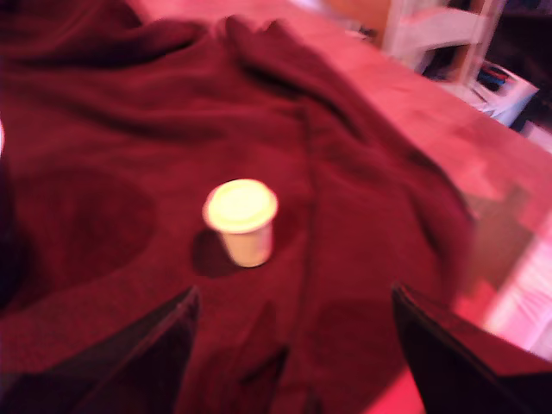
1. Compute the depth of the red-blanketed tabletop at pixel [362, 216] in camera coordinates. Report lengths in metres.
0.257
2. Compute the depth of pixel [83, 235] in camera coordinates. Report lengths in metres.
0.216
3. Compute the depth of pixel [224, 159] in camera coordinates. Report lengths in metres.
0.286
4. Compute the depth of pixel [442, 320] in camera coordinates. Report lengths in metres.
0.098
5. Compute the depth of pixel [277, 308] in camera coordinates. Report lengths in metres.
0.204
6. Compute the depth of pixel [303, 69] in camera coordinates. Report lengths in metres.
0.385
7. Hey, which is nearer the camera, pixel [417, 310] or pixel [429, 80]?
pixel [417, 310]
